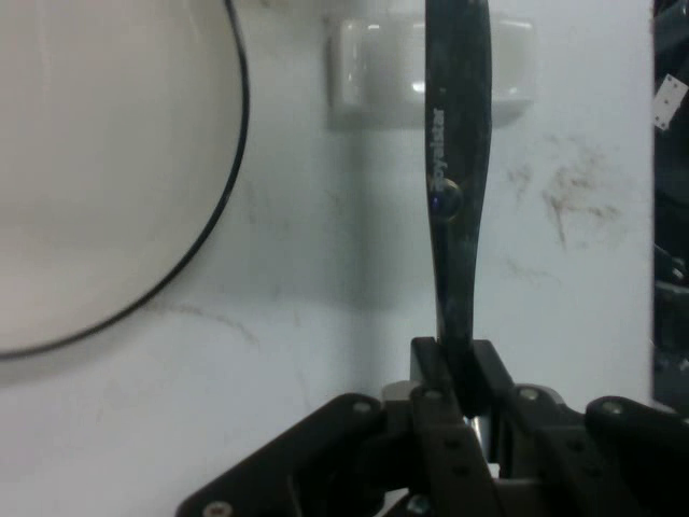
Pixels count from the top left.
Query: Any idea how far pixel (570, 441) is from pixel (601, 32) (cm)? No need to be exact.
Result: 19 cm
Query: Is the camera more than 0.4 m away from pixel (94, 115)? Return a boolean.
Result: False
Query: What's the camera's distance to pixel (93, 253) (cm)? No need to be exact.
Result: 23 cm
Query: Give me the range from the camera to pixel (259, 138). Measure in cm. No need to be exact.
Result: 24 cm
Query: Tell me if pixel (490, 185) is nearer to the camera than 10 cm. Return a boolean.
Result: False
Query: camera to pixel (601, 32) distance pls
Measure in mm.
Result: 250 mm
